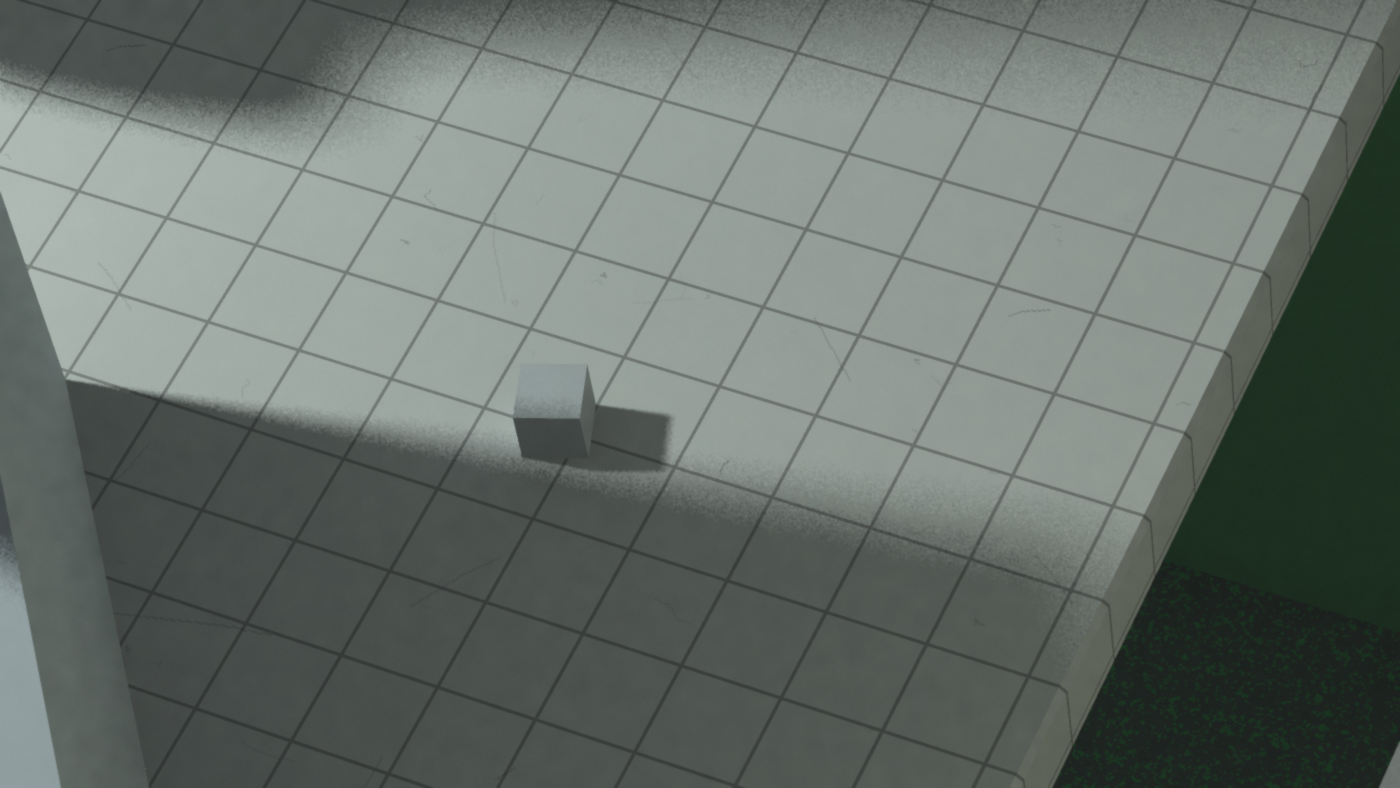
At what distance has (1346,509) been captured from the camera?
8.215ft

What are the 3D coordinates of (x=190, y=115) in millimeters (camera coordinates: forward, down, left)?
(1588, -82, 150)

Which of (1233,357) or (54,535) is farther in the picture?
(1233,357)

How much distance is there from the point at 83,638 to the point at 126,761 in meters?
0.05

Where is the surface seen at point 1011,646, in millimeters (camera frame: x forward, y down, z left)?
(1443, 67, -83)

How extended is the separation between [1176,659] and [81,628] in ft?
4.20

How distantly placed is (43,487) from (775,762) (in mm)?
215

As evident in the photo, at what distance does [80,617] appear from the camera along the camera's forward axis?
1358mm

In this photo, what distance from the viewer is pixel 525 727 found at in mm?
1445

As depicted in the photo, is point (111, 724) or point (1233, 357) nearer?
point (111, 724)

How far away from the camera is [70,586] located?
1.35m

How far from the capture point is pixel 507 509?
4.885 feet

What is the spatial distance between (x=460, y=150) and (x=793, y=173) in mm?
99

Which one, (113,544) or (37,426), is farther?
(113,544)

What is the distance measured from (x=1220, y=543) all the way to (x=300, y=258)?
1090 millimetres

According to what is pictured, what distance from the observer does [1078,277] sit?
4.970ft

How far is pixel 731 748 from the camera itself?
143.4 centimetres

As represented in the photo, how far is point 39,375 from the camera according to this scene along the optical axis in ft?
4.71

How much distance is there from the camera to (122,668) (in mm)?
1463

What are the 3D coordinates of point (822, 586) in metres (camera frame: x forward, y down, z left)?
(1.462, 0.052, -0.033)

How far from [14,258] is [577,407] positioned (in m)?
0.16
